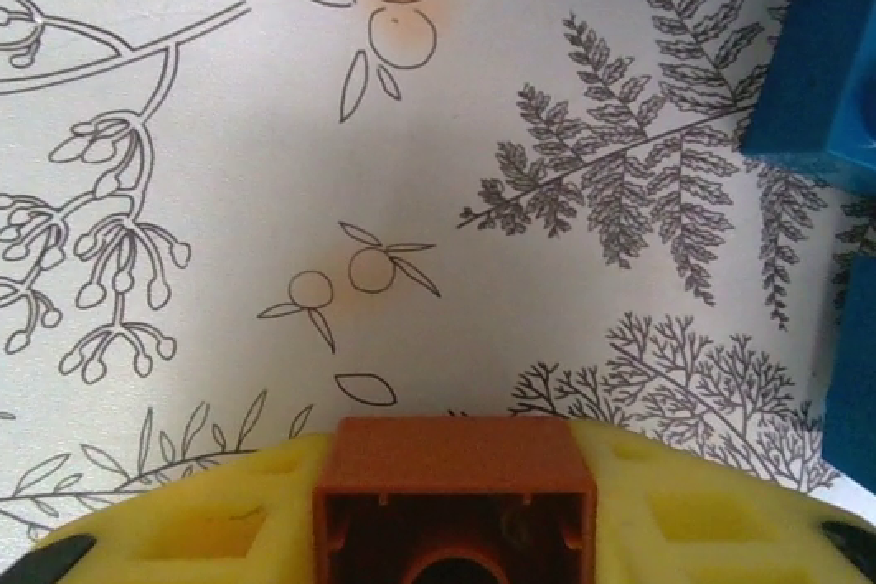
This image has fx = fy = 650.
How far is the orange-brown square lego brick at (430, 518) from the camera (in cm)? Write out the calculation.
Physical span: about 3.1 cm
Edge pixels: (315, 518), (593, 518)
Apparent span = 593 - 315 = 278 px
Distance = focal length * physical span / apparent span = 650 * 3.1 / 278 = 7.2 cm
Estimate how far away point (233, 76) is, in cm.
8.9
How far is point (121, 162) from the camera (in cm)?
8.8
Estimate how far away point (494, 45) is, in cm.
9.2
